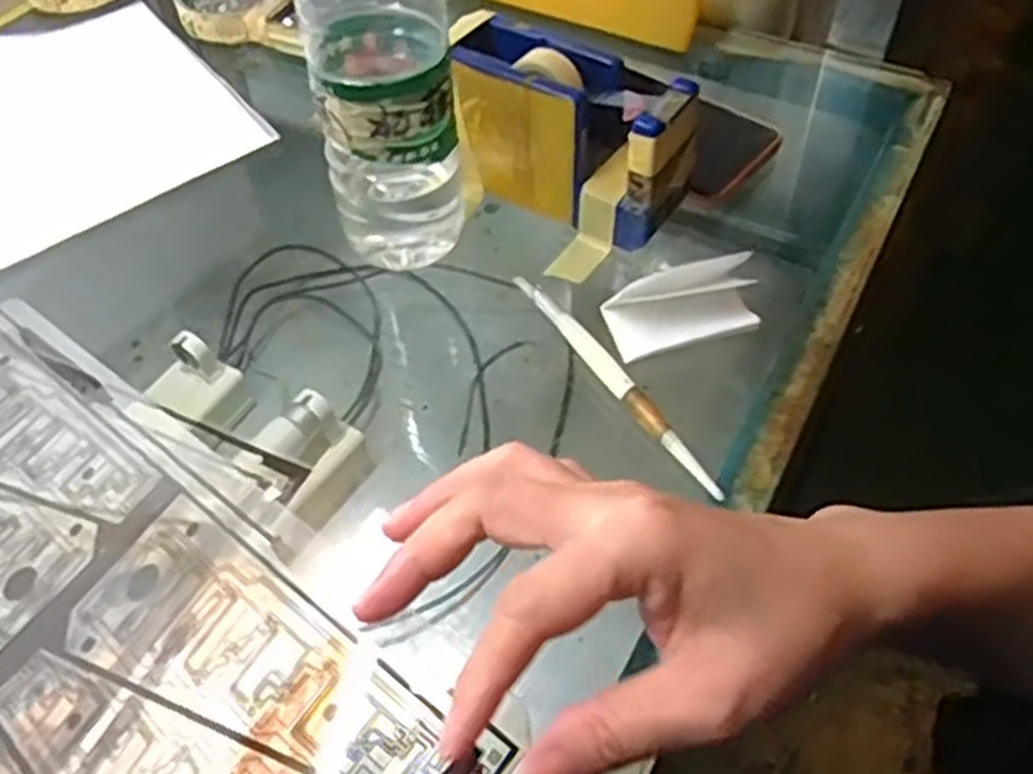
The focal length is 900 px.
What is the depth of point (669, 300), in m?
0.40
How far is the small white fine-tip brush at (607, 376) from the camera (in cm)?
40.3
